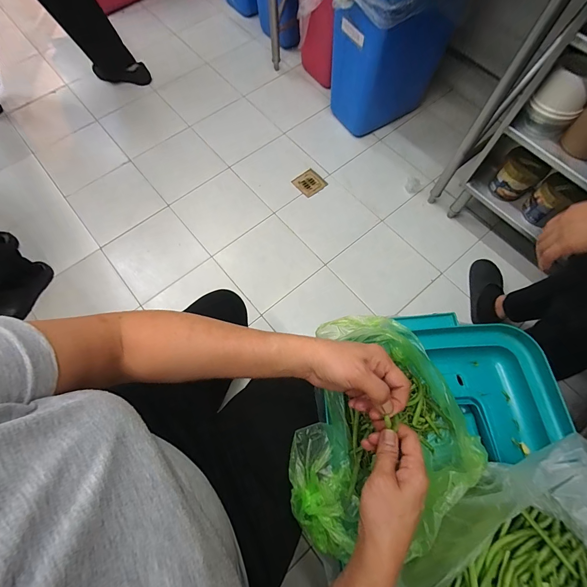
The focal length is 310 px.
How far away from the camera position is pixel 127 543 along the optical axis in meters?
0.184

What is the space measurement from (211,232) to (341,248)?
50.6cm

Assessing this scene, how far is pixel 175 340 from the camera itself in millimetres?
326

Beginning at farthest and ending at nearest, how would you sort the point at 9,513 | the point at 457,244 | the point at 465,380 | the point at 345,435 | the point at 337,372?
the point at 457,244 → the point at 465,380 → the point at 345,435 → the point at 337,372 → the point at 9,513

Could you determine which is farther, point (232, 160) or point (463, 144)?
point (232, 160)

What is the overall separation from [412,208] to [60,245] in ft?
4.526

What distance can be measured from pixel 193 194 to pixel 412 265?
35.93 inches

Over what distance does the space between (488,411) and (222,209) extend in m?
1.105

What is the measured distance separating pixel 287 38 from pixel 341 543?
194.8 cm

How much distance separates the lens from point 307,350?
1.103ft

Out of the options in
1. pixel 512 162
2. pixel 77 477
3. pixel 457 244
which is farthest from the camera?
pixel 457 244

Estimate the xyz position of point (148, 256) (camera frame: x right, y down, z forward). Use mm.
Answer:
(-556, -142, 1202)

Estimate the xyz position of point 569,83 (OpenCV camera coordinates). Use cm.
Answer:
(66.8, -50.9, 75.9)

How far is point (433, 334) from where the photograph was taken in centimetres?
47.6

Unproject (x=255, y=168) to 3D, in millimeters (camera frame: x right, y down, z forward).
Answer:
(-162, -537, 1352)

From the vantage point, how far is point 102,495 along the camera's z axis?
185mm

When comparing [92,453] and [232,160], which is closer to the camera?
[92,453]

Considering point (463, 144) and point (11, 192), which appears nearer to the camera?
point (463, 144)

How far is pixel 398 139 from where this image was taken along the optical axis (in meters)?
1.459

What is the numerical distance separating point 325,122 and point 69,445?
157.3cm

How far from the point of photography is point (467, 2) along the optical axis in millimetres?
1162

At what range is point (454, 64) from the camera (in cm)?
137.2

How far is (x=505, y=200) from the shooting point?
3.490 ft
